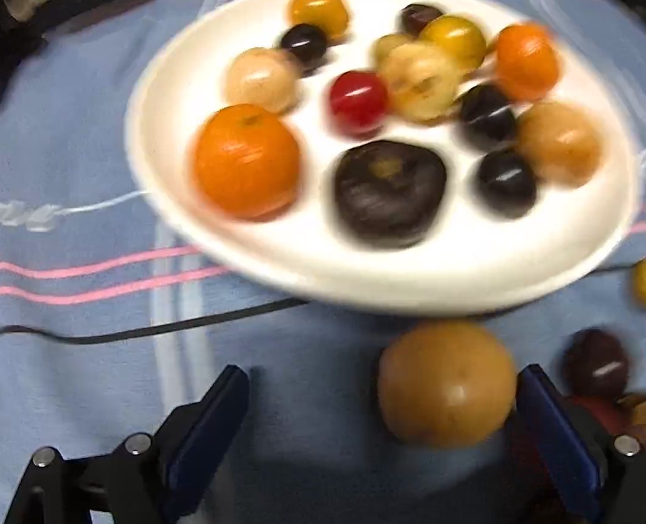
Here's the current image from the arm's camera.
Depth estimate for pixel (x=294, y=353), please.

130 mm.

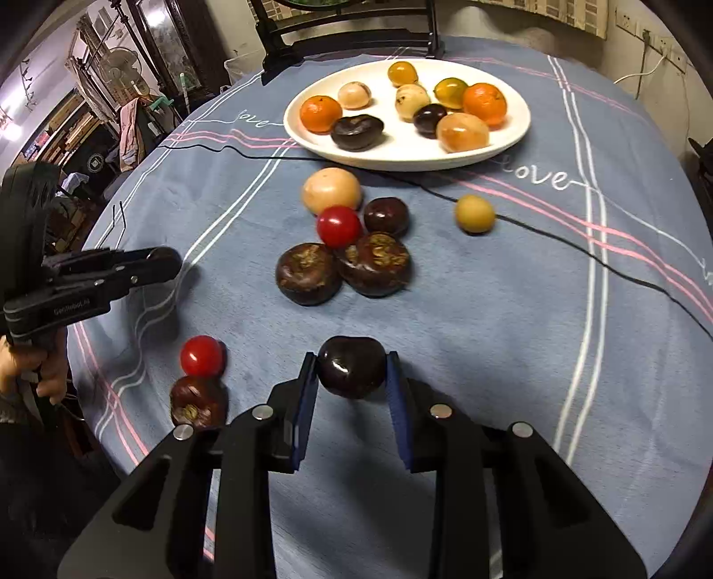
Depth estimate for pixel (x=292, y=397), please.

83 mm.

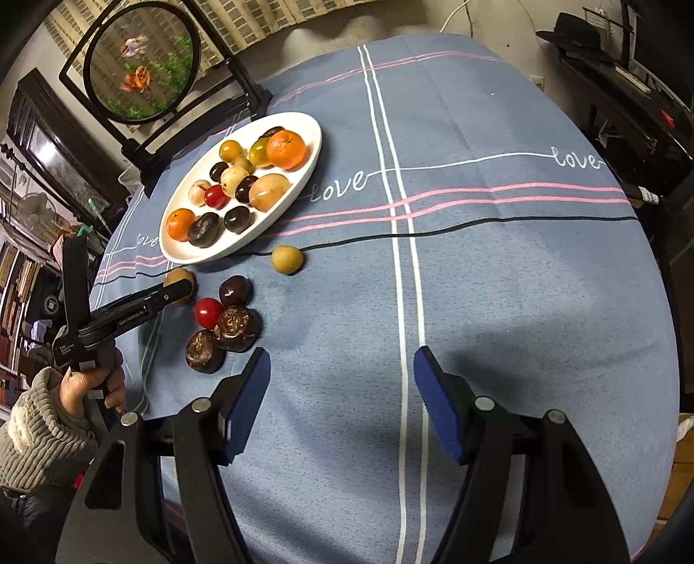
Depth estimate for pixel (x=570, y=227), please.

145 mm.

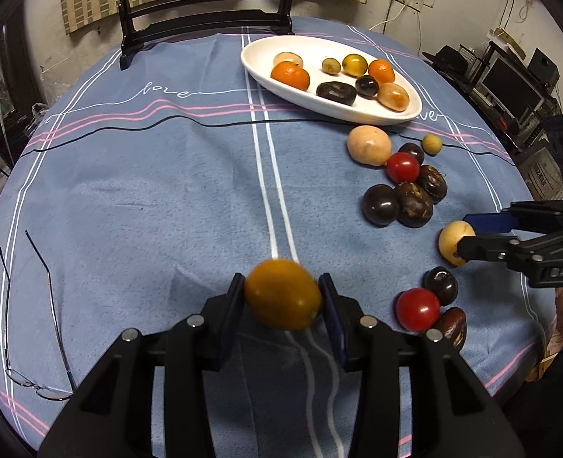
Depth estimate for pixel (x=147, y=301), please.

121 mm.

